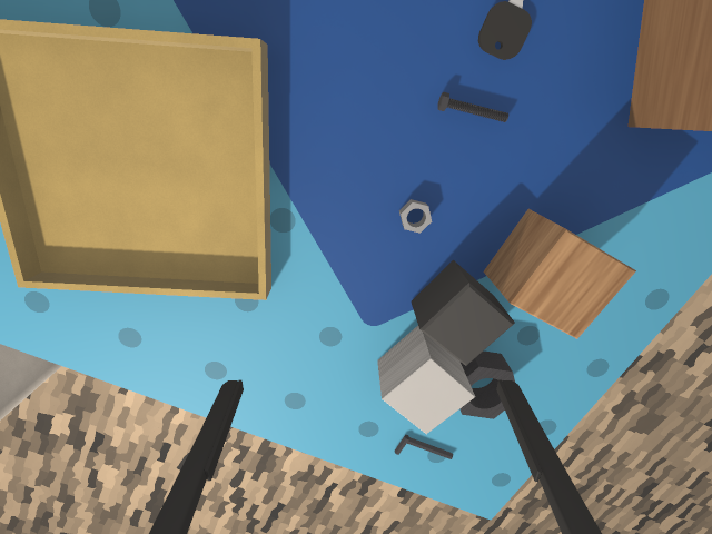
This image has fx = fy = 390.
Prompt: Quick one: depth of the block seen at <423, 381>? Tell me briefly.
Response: Maybe 22.6 centimeters.

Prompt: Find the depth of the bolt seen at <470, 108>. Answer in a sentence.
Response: The bolt seen at <470, 108> sits about 20.2 centimeters away.

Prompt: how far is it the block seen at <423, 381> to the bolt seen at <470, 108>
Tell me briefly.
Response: About 15.1 centimeters.

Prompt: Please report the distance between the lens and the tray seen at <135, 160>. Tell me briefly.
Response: Roughly 21.3 centimeters from the viewpoint.

